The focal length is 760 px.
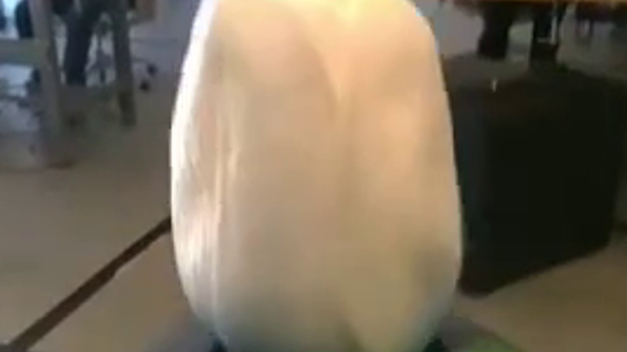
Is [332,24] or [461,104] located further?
[461,104]

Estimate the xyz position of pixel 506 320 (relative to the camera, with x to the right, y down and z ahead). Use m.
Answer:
(0.550, 0.418, 2.225)

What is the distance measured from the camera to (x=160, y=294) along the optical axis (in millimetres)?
2359

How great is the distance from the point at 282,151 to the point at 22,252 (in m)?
2.771

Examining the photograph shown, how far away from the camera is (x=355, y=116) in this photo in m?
0.081

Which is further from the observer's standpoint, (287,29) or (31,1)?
(31,1)

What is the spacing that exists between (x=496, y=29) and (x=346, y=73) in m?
2.948

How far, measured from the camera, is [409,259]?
0.081m

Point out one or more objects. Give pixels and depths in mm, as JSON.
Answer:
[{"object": "bud", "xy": [315, 165], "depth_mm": 79}]

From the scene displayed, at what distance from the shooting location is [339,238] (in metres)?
0.079

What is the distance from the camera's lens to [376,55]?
8.3cm

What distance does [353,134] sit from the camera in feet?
0.263

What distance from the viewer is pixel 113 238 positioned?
272.9 cm

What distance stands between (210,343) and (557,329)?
2238 millimetres

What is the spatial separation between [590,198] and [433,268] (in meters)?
2.541

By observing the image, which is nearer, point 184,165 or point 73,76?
point 184,165

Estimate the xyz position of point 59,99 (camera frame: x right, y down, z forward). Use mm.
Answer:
(-1129, -338, 3329)

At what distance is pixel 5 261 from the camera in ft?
8.404
